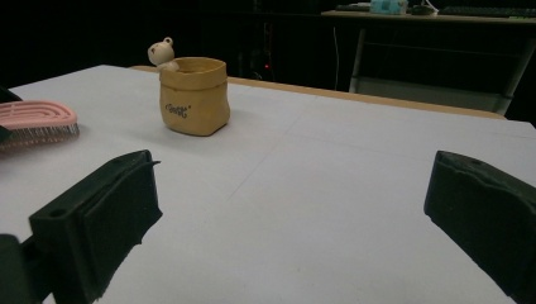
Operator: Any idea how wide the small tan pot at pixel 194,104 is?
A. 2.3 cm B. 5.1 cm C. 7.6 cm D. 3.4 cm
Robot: C.
